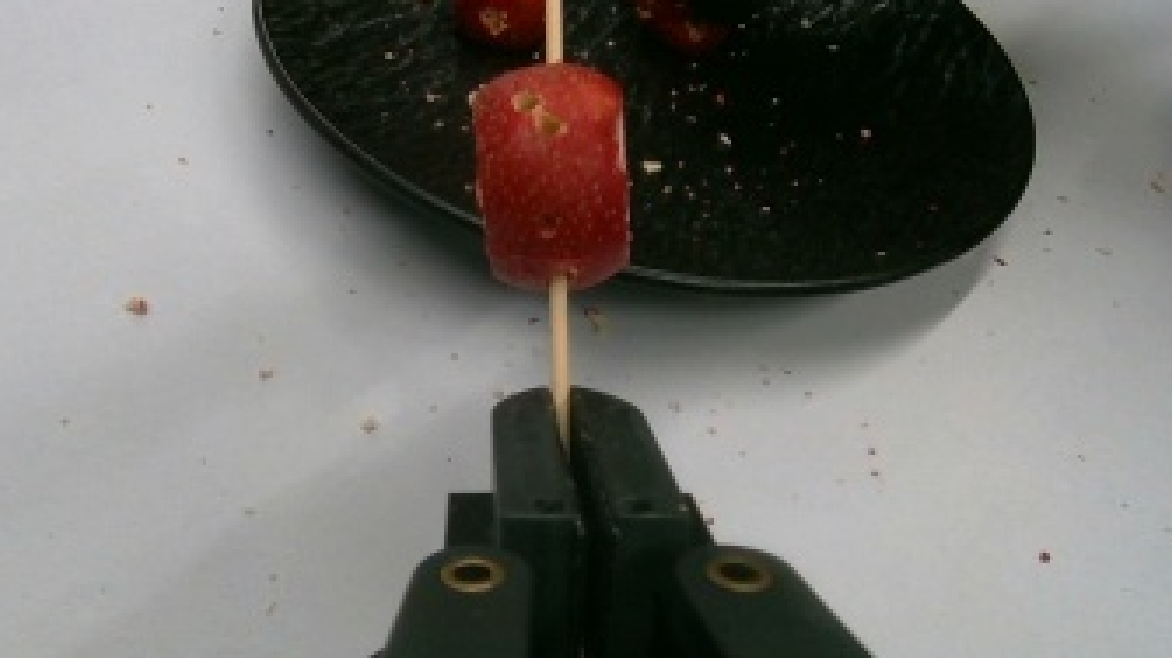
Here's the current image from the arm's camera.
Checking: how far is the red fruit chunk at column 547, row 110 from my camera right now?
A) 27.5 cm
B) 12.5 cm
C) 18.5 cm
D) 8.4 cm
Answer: D
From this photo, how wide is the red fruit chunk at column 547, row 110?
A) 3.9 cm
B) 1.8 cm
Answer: B
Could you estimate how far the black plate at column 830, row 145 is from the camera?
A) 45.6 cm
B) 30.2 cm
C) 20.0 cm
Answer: C
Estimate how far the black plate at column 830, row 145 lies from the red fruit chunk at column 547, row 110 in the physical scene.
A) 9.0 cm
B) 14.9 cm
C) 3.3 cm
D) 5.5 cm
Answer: B
